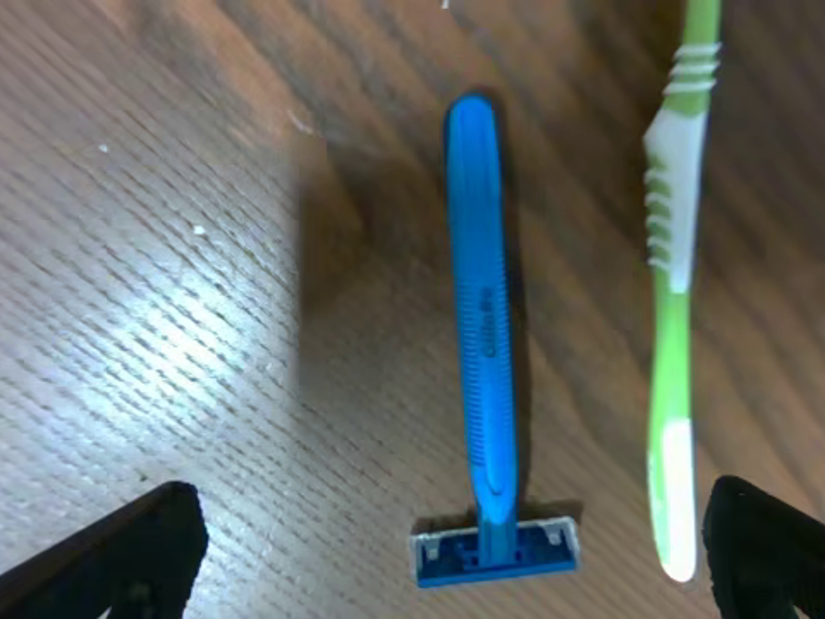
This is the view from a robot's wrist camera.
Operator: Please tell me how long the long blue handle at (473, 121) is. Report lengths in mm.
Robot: I'd say 106 millimeters.
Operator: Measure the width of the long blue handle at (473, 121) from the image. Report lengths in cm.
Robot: About 1.1 centimeters across.
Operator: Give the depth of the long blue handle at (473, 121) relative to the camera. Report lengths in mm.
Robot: Roughly 111 millimeters from the viewpoint.
